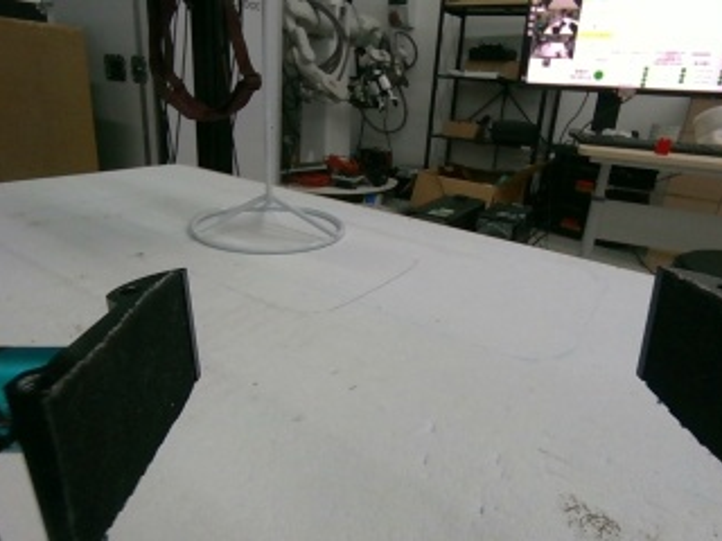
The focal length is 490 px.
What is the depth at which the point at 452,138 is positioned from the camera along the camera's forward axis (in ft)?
10.129

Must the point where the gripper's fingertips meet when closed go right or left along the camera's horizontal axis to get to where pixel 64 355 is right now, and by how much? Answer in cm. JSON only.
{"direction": "left", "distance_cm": 4.7}

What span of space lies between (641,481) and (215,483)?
0.512ft

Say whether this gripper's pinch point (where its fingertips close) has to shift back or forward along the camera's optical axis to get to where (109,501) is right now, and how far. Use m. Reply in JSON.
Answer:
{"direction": "back", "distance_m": 0.047}

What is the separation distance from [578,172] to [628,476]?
269.7 centimetres

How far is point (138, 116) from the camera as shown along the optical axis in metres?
1.964

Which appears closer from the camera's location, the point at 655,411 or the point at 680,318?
the point at 680,318

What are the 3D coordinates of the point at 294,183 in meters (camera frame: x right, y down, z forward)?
(-0.402, -0.527, 2.977)

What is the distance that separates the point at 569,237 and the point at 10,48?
101.58 inches

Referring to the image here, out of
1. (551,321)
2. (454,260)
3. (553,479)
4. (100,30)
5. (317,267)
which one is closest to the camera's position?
(553,479)

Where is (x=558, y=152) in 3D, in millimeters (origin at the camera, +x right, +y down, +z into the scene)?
(1065, -640, 2627)

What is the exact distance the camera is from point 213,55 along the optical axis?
123.1 cm

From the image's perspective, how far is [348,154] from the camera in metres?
3.299

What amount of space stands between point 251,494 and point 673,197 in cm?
240.5

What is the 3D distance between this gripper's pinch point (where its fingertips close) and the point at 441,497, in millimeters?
94

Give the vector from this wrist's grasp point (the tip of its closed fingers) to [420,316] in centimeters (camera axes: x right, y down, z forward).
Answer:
(2.7, 2.2, 18.7)

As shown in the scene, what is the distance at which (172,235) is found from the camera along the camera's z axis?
1.351 ft

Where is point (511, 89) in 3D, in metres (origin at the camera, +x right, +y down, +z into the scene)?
(0.928, -1.124, 3.013)

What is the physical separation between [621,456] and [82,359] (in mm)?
202

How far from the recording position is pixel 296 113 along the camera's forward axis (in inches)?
115.31

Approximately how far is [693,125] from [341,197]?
1.892 m

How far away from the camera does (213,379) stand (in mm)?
226

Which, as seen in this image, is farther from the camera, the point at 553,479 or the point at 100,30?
the point at 100,30

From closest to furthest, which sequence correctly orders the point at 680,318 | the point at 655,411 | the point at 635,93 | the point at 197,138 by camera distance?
the point at 680,318
the point at 655,411
the point at 197,138
the point at 635,93

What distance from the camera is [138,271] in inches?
13.26

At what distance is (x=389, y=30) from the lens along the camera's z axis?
3083mm

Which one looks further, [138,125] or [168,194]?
[138,125]
